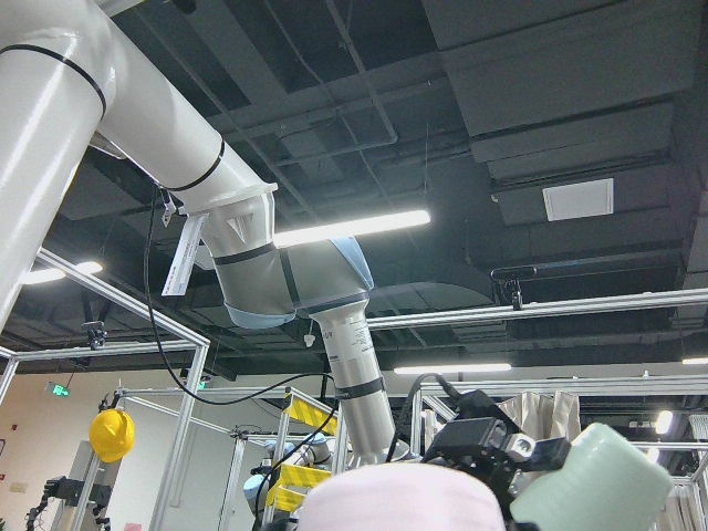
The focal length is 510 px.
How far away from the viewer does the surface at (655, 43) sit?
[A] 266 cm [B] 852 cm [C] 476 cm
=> [A]
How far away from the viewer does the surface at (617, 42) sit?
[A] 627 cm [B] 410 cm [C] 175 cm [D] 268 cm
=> [D]
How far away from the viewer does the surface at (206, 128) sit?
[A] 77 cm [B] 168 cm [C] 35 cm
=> [A]
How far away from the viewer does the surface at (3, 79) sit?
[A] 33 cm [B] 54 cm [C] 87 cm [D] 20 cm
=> [B]
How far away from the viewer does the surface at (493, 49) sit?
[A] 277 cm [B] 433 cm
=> [A]
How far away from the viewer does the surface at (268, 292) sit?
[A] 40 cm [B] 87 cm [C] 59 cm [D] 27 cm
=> [B]
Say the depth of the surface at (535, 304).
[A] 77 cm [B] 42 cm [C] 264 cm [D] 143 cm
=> [D]
